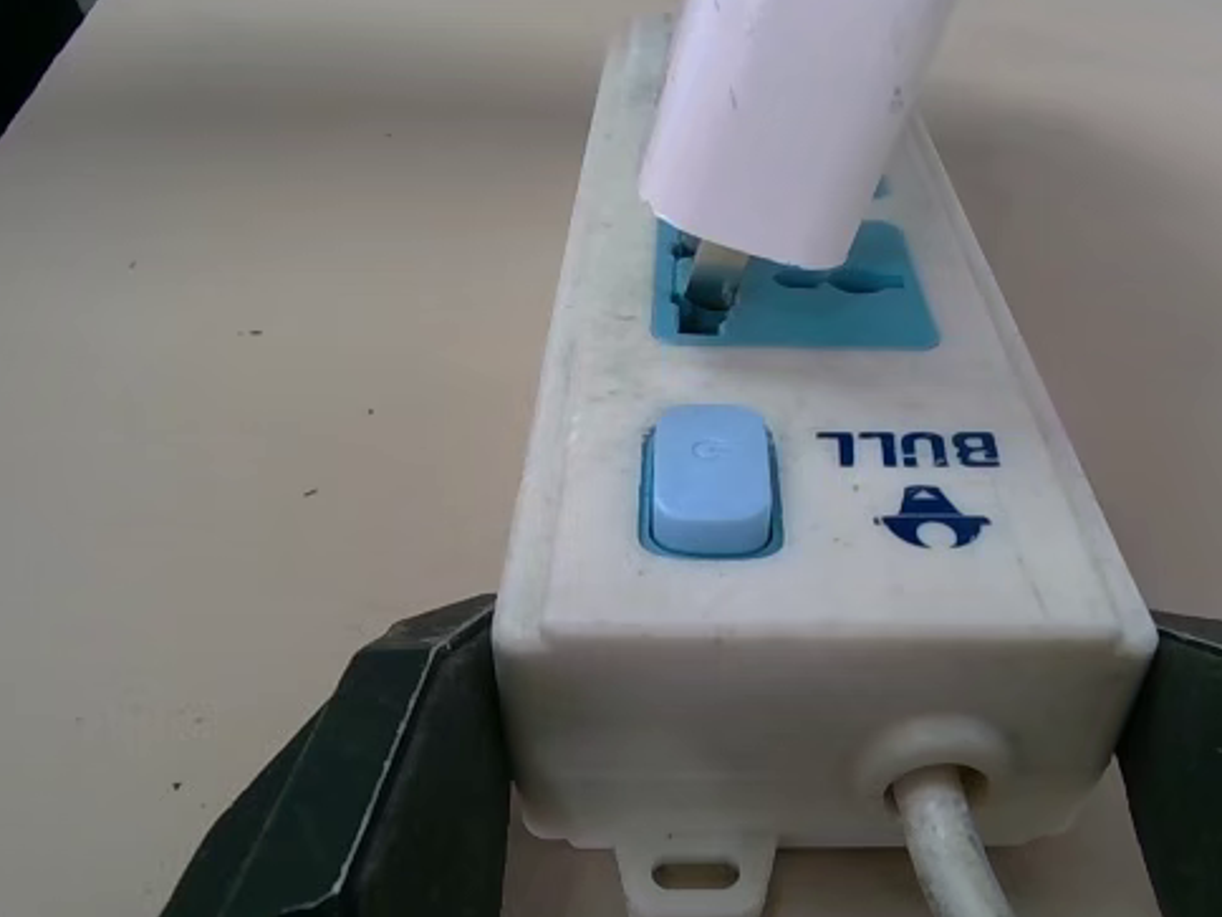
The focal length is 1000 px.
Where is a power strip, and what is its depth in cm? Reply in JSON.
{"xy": [819, 569], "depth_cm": 8.3}
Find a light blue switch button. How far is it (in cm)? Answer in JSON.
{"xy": [710, 448], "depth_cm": 8.8}
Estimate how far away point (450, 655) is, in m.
0.075
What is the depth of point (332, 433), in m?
0.138
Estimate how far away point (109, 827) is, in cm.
9.4
